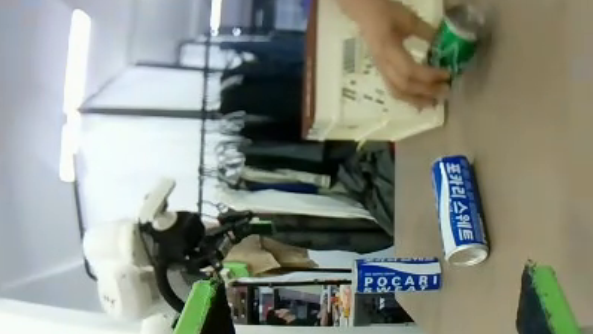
the green can length estimate ... 8 cm
camera range to the green can ... 63 cm
the green can breadth ... 5 cm
